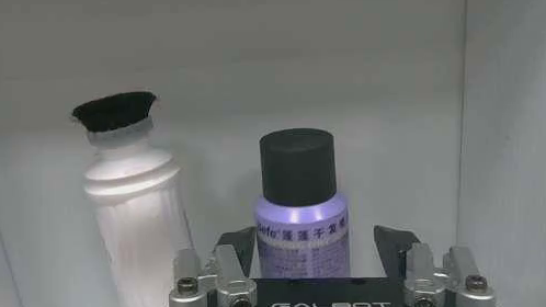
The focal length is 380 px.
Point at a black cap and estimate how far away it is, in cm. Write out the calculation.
Pixel: (111, 113)
Opposite edges: (79, 121), (153, 102)
Size in pixels = sqrt((153 - 79)**2 + (121 - 102)**2) = 76 px
True size ~ 2.8 cm
Distance from the camera = focal length * true size / size in pixels = 380 * 2.8 / 76 = 14.0 cm
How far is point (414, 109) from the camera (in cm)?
22.2
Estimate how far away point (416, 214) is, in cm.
24.2
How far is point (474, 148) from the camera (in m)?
0.219
